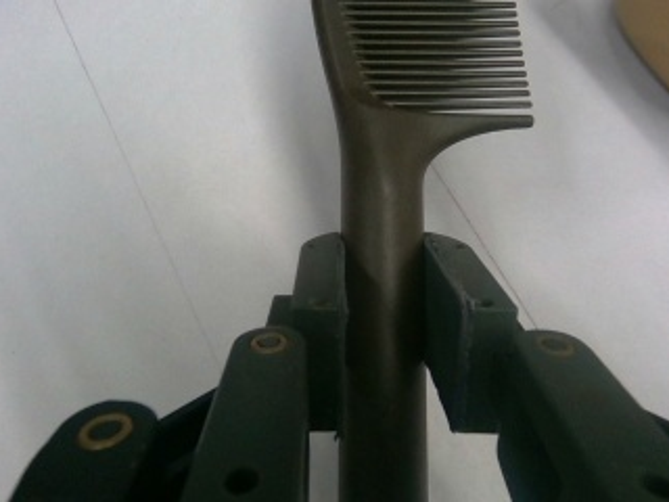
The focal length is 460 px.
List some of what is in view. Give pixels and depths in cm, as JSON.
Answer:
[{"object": "comb", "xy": [421, 63], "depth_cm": 9.0}]

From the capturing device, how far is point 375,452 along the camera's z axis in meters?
0.08

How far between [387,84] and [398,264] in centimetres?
3.5

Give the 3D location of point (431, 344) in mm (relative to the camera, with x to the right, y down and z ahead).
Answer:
(19, 18, 86)

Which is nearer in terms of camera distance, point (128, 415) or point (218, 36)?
point (128, 415)

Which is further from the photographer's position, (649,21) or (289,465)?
(649,21)

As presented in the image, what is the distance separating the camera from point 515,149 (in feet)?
0.51

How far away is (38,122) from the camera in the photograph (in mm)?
164

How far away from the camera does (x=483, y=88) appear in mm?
90

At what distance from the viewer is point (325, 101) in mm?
163

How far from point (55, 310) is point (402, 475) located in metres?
0.12

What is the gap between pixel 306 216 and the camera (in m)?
0.15

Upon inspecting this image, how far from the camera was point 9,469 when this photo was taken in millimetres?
136

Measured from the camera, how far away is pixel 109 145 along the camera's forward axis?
6.34 inches

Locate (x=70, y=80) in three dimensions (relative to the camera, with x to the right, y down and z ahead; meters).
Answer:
(-0.098, -0.063, 0.168)

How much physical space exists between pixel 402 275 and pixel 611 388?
0.04 metres

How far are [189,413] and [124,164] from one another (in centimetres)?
11.8

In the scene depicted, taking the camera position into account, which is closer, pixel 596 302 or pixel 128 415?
pixel 128 415
